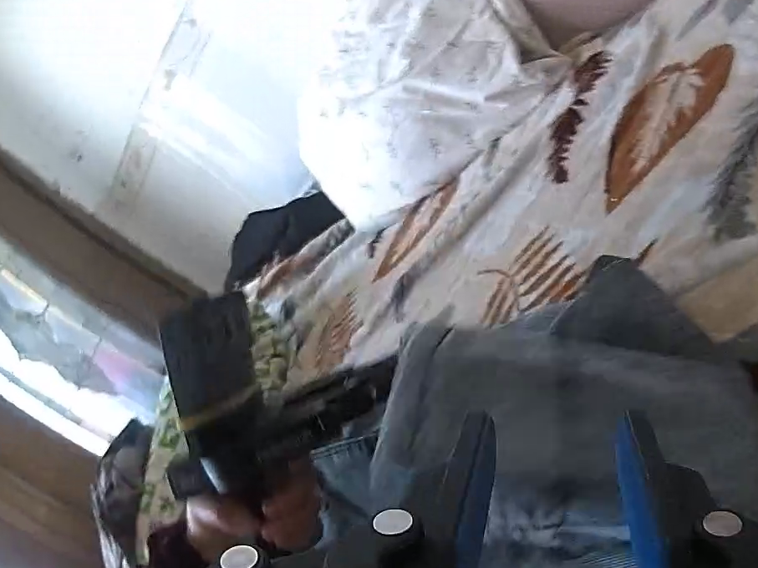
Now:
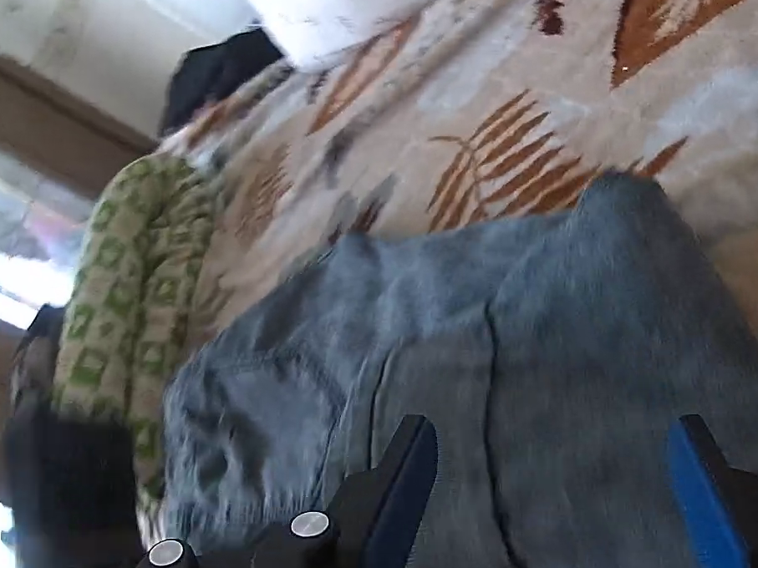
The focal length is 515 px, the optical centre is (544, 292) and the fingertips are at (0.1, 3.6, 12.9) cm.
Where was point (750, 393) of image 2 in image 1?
[708, 386]
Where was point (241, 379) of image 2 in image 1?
[336, 461]
